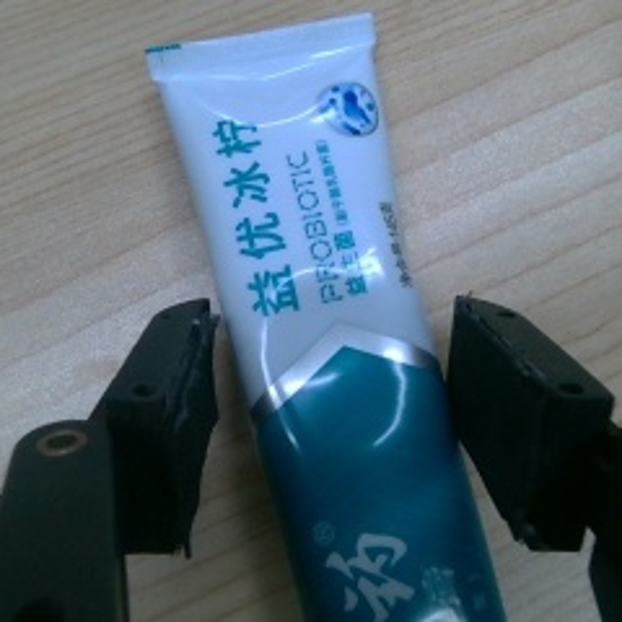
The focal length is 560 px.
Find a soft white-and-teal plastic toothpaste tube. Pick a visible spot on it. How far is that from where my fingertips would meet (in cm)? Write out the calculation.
Where the fingertips would meet: pixel (323, 348), depth ≈ 11.4 cm
Soft white-and-teal plastic toothpaste tube: pixel (273, 97), depth ≈ 10.8 cm
Ahead = object depth - fingertip depth = 10.8 - 11.4 = -0.6 cm
Right of the fingertips ≈ -1.0 cm
Down from the fingertips ≈ -4.9 cm
Distance = √(ahead² + right² + down²) = √((-0.6)² + (-1.0)² + (-4.9)²) = 5.0 cm
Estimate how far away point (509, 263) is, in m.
0.114
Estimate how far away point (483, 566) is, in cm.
8.9
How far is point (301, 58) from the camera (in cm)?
11.1
